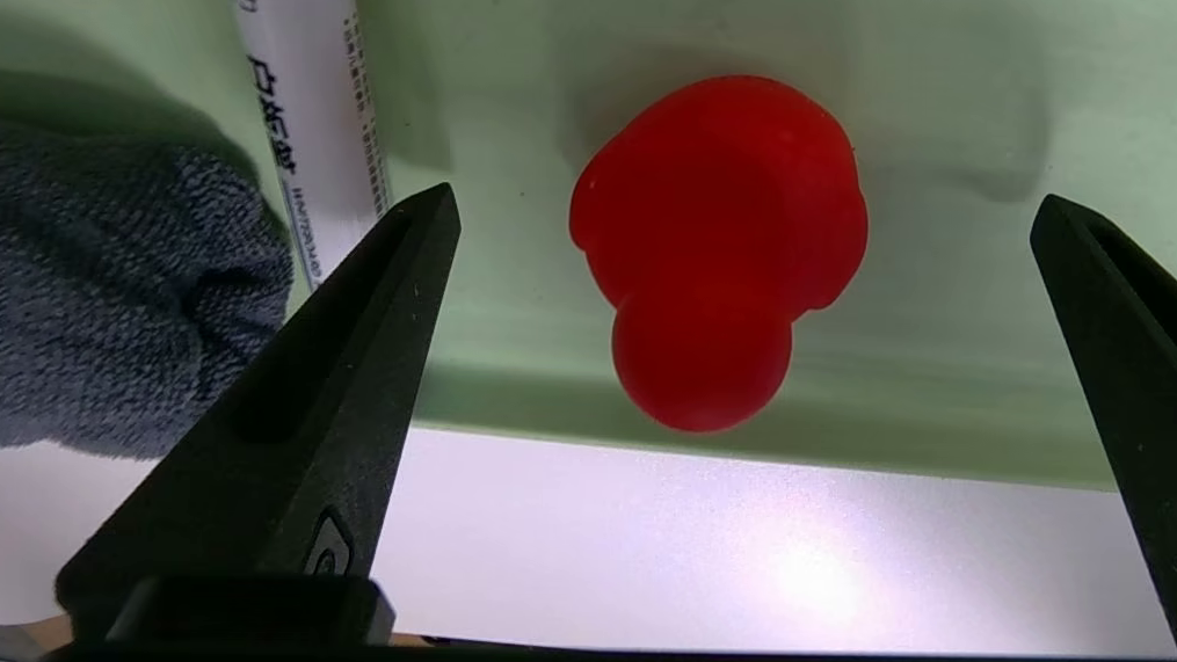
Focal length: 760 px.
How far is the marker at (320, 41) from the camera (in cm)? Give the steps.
Real span ≈ 1.6 cm
Edge pixels: (248, 60), (360, 32)
Span in the image = sqrt((360 - 248)^2 + (60 - 32)^2) = 115 px
Distance from the camera = focal length * real span / span in the image = 760 * 1.6 / 115 = 10.6 cm
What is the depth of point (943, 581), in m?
0.212
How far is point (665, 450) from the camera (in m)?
0.159
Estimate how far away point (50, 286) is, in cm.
9.9
